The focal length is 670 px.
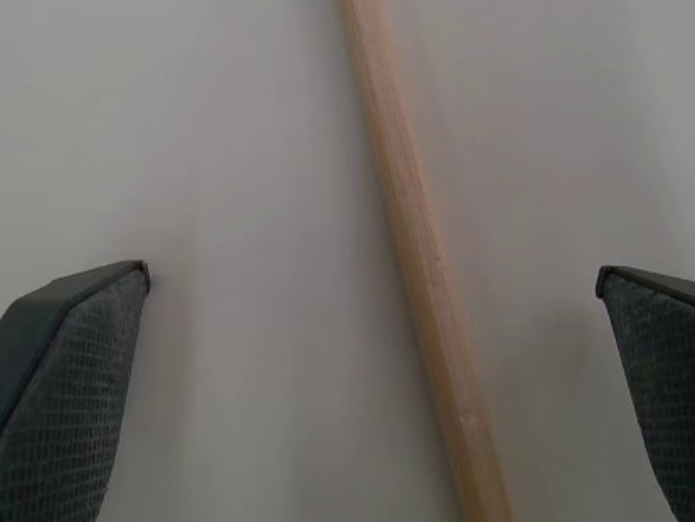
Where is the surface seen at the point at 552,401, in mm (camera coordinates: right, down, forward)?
(30, 21, 100)

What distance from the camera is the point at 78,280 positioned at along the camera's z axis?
84mm

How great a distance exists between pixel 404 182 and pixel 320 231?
1.5 centimetres

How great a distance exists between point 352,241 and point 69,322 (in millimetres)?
47

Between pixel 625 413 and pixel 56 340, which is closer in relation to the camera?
pixel 56 340

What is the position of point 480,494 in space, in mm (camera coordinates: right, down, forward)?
(18, 32, 93)

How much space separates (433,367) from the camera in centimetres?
10.0

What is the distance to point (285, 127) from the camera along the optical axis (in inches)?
4.35

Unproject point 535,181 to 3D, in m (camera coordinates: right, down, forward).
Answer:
(0.031, -0.013, 0.112)

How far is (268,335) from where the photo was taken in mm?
101

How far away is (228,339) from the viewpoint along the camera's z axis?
3.95 inches

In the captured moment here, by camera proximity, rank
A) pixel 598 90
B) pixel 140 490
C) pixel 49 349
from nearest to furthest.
pixel 49 349
pixel 140 490
pixel 598 90

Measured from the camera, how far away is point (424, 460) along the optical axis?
3.82 inches

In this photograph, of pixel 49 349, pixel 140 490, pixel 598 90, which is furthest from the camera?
pixel 598 90

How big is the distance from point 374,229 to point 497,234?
2.0cm

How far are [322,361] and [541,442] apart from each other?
3.3 cm

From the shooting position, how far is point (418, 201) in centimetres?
10.6

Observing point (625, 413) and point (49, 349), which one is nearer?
point (49, 349)

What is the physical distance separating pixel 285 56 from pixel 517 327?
2.34 inches

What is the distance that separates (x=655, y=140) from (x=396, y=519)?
3.09 inches

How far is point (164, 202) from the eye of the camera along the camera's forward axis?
0.347ft

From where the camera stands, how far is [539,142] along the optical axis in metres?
0.11
